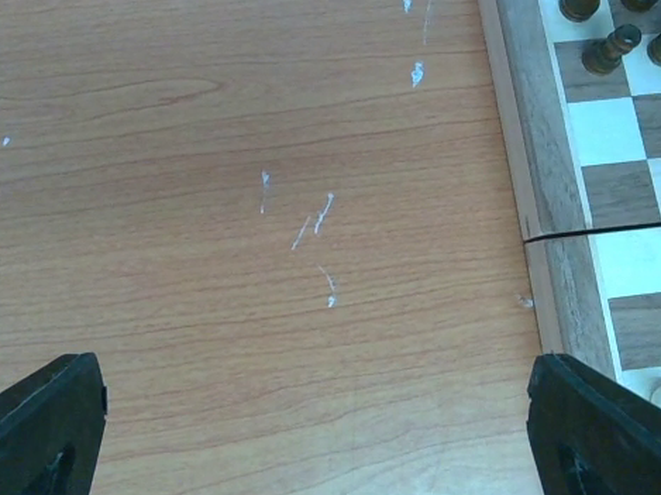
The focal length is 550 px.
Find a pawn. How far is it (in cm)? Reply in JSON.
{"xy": [601, 58], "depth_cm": 24.3}
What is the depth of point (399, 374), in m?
0.25
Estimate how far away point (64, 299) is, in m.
0.25
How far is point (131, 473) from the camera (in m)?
0.24
